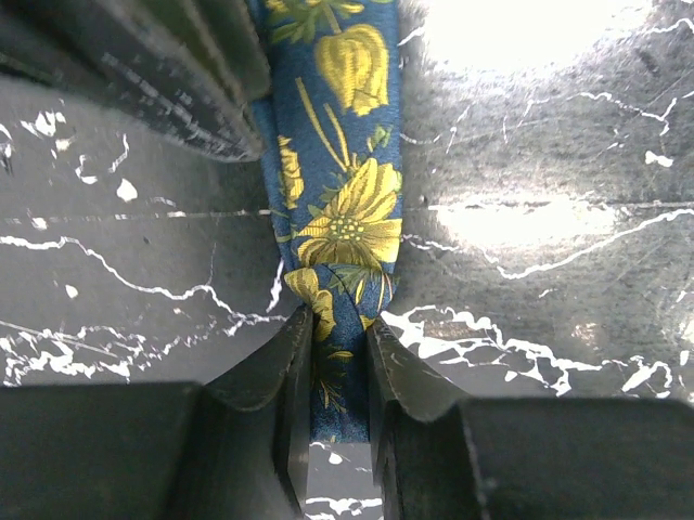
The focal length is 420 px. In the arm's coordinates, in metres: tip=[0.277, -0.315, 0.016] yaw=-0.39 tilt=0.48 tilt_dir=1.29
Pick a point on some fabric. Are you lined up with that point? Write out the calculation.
Fabric: at (329, 121)
Where the gripper would land: (343, 318)
Error right in the picture ≈ -0.004 m
Error up in the picture ≈ 0.067 m
Picture right, in the arm's axes = (cos(yaw), sin(yaw)) = (cos(-0.39), sin(-0.39)) = (0.925, -0.380)
Picture up, in the arm's axes = (-sin(yaw), cos(yaw)) = (0.380, 0.925)
Move = error right × picture right + error up × picture up = -0.004 × (0.925, -0.380) + 0.067 × (0.380, 0.925) = (0.022, 0.063) m
Goal = tip + move = (0.277, -0.315) + (0.022, 0.063) = (0.299, -0.252) m
Length of the move = √(0.022² + 0.063²) = 0.067 m
Lined up (within 0.02 m)? 0.067 ≥ 0.02, so no
